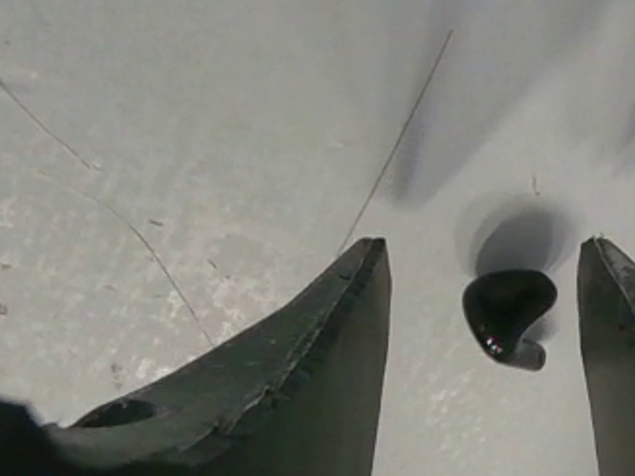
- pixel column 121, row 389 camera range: 0.19 m.
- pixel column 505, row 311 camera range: 0.17 m.
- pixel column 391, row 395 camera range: 0.19 m.
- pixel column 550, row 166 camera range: 0.15 m.
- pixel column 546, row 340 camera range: 0.18 m.
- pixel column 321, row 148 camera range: 0.15 m.
